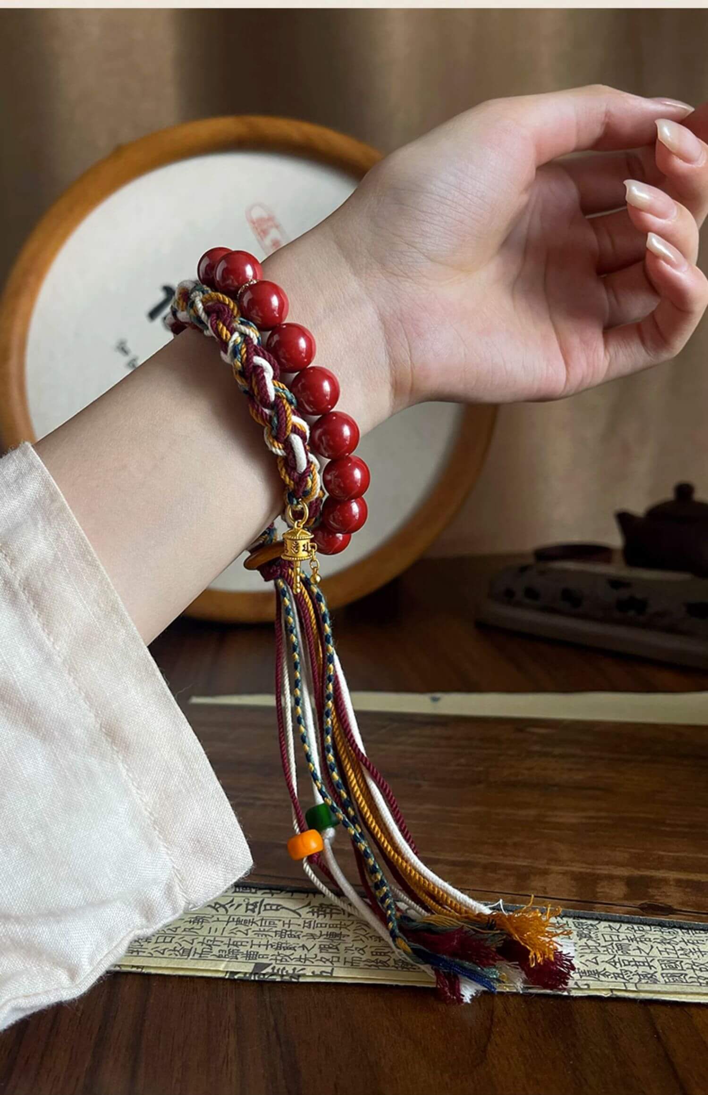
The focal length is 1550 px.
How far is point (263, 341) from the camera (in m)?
0.394
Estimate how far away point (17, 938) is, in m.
0.346
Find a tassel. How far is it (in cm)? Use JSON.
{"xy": [383, 828], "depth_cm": 38.6}
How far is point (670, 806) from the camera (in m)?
0.441
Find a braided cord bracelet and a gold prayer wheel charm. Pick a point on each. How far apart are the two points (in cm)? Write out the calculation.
Braided cord bracelet: pixel (314, 658), depth ~ 39.4 cm
Gold prayer wheel charm: pixel (299, 545), depth ~ 39.6 cm
Offset in the image plane ~ 2.9 cm
Depth offset = 39.6 - 39.4 = 0.2 cm
Total distance = sqrt(offset in the image plane**2 + depth offset**2) = sqrt(2.9**2 + 0.2**2) = 2.9 cm
